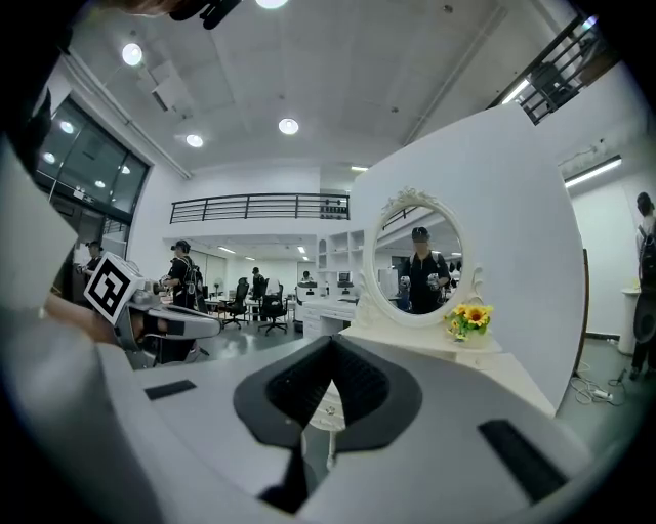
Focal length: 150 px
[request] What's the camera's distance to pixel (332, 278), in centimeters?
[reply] 265.0cm, roughly.
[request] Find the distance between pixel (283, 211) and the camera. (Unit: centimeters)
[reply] Around 431.4cm.
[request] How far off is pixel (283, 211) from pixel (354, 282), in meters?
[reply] My estimate is 2.871m.
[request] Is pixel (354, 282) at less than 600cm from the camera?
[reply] yes
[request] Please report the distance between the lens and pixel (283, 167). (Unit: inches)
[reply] I'd estimate 177.9in.
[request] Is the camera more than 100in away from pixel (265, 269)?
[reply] yes
